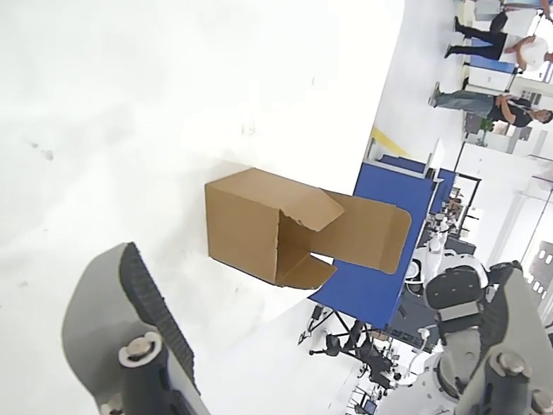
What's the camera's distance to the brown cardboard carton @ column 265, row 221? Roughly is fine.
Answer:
That's 30 centimetres.
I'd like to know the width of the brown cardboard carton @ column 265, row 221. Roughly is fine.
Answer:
roughly 11 centimetres
